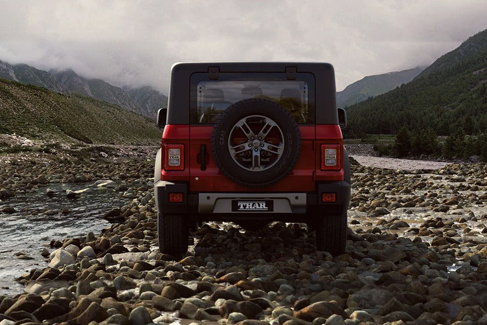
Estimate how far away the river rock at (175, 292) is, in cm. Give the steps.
Edge pixels: (160, 294), (194, 290)
True size ≈ 36.2 cm
Size in the image = sqrt((194 - 160)^2 + (294 - 290)^2) = 34 px
Focal length ≈ 420 px
Distance = focal length * true size / size in the image = 420 * 36.2 / 34 = 447.2 cm
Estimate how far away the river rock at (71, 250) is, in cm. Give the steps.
Edge pixels: (64, 247), (77, 256)
True size ≈ 24.0 cm
Size in the image = sqrt((77 - 64)^2 + (256 - 247)^2) = 16 px
Distance = focal length * true size / size in the image = 420 * 24.0 / 16 = 630.0 cm
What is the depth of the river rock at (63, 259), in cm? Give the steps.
Edge pixels: (48, 266), (74, 259)
True size ≈ 39.9 cm
Size in the image = sqrt((74 - 48)^2 + (266 - 259)^2) = 27 px
Distance = focal length * true size / size in the image = 420 * 39.9 / 27 = 620.7 cm
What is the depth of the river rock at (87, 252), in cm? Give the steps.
Edge pixels: (77, 255), (95, 254)
True size ≈ 29.4 cm
Size in the image = sqrt((95 - 77)^2 + (255 - 254)^2) = 18 px
Distance = focal length * true size / size in the image = 420 * 29.4 / 18 = 686.0 cm
